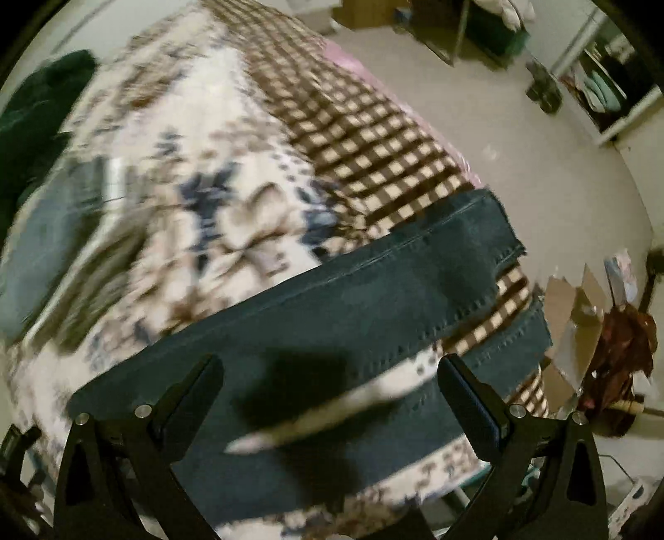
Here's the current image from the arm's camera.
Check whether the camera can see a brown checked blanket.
yes
